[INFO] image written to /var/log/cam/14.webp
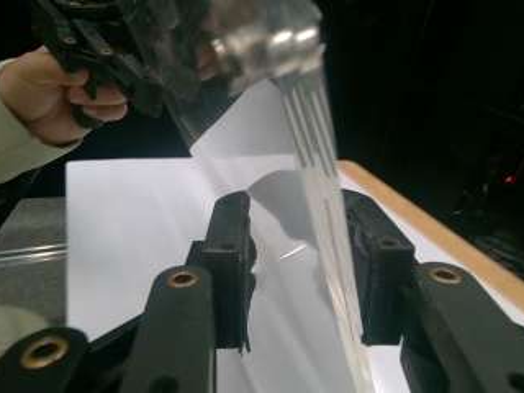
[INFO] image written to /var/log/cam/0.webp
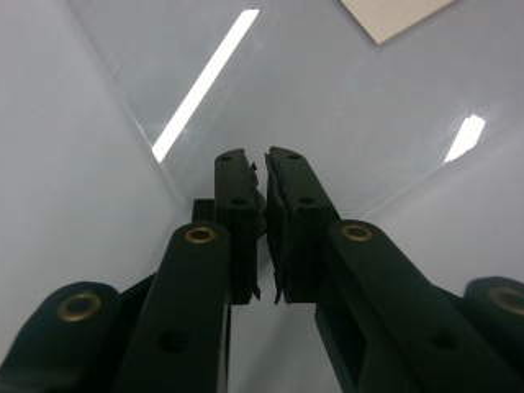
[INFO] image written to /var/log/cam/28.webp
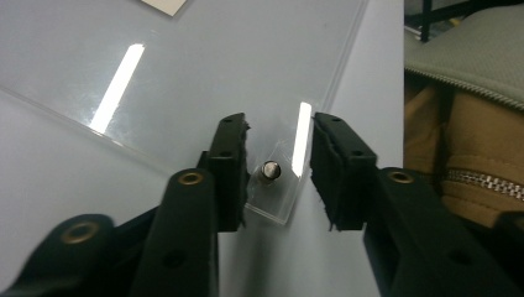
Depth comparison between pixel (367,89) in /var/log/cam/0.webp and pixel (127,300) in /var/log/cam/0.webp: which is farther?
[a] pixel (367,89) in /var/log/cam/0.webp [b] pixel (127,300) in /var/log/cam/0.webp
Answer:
[a] pixel (367,89) in /var/log/cam/0.webp
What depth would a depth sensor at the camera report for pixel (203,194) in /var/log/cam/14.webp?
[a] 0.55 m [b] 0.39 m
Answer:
[a] 0.55 m
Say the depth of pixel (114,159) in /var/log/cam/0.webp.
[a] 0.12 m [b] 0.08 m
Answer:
[a] 0.12 m
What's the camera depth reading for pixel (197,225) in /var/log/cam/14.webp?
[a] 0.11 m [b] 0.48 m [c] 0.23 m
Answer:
[b] 0.48 m
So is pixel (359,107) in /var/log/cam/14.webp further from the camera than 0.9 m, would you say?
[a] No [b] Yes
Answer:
[b] Yes
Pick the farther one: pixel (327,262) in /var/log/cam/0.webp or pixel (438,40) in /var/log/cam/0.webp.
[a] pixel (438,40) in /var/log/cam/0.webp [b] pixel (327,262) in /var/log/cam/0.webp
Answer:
[a] pixel (438,40) in /var/log/cam/0.webp
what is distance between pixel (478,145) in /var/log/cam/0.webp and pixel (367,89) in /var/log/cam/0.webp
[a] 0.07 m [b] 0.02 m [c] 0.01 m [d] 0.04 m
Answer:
[d] 0.04 m
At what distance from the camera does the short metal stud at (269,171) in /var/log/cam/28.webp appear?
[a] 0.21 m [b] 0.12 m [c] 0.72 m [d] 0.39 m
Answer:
[b] 0.12 m
